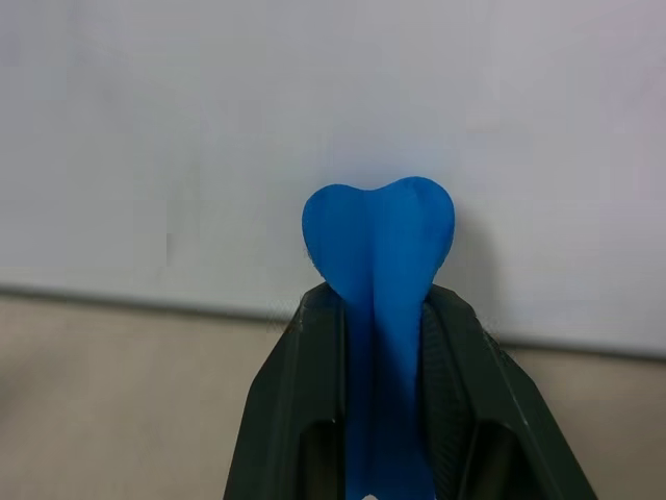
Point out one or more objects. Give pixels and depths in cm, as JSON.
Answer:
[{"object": "blue eraser", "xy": [377, 240], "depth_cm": 8.8}]

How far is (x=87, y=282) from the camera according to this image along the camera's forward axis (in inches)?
5.62

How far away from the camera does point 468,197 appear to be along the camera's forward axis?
0.107 meters

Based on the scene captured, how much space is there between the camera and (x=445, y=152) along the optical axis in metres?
0.100

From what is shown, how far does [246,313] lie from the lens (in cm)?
13.9

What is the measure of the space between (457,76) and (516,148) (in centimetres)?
2.3

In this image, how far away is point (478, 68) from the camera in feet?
0.289

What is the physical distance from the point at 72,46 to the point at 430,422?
111mm

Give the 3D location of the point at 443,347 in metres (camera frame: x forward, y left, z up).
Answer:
(0.068, -0.019, -0.016)

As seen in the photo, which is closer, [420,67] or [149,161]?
[420,67]

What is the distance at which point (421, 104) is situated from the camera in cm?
9.4

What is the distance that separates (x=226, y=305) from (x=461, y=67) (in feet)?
0.331

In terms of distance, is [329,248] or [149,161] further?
[149,161]

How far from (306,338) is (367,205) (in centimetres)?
3.5

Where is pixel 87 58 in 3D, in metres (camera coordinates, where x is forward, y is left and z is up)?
(0.095, 0.056, 0.045)

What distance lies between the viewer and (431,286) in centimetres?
8.6

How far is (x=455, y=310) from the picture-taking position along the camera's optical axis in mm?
76

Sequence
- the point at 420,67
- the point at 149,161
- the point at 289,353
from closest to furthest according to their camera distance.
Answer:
1. the point at 289,353
2. the point at 420,67
3. the point at 149,161
